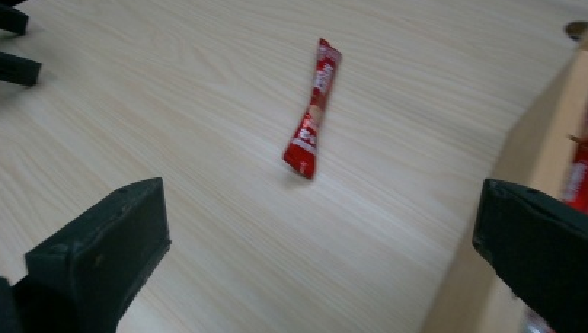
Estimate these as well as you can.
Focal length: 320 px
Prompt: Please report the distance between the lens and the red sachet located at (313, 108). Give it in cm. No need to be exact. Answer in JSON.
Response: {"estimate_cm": 24}

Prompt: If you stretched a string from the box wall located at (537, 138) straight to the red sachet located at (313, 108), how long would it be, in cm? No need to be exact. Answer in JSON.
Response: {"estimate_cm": 14}

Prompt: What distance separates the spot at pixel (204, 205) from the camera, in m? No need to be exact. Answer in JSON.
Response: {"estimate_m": 0.22}

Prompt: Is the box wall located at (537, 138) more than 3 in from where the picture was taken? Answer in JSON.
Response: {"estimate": true}

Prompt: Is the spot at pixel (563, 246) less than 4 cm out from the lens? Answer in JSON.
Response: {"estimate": false}

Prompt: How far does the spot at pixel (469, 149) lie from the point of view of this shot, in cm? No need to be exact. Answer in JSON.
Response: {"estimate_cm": 24}

